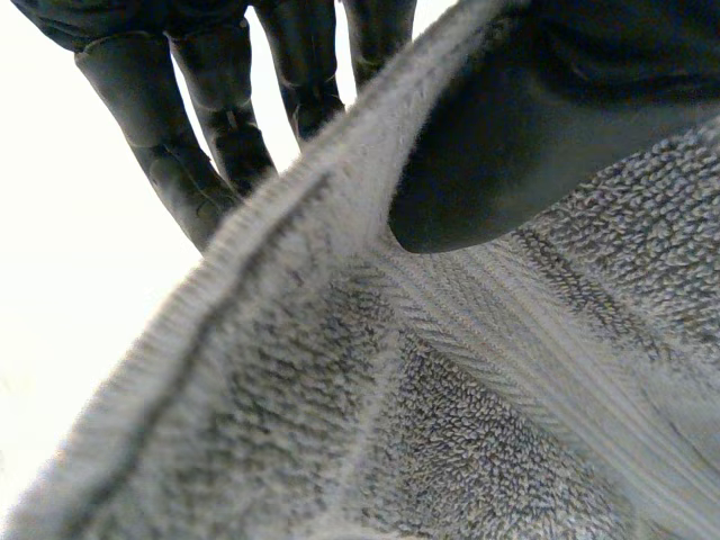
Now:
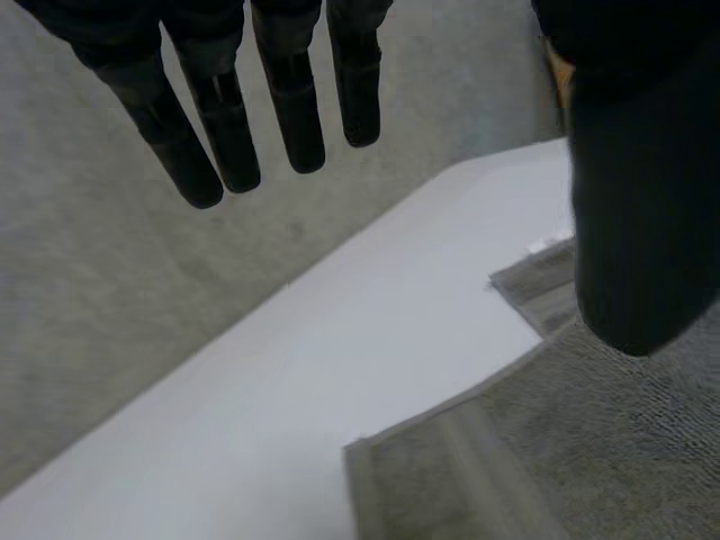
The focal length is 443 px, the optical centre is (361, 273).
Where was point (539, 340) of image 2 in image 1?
out of view
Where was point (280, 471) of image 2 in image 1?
out of view
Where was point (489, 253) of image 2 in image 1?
out of view
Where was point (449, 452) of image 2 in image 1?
out of view
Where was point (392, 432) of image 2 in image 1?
out of view
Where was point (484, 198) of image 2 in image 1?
out of view
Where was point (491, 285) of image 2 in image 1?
out of view
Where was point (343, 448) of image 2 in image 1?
out of view
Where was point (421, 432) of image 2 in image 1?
out of view
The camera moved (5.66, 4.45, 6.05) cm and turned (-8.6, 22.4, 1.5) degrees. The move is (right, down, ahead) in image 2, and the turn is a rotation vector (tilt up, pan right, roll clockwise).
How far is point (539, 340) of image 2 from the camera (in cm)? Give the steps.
Same point in image 1: out of view, so can't triangulate
Estimated depth ≈ 32.8 cm
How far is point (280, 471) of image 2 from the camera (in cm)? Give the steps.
Same point in image 1: out of view, so can't triangulate
Estimated depth ≈ 32.8 cm
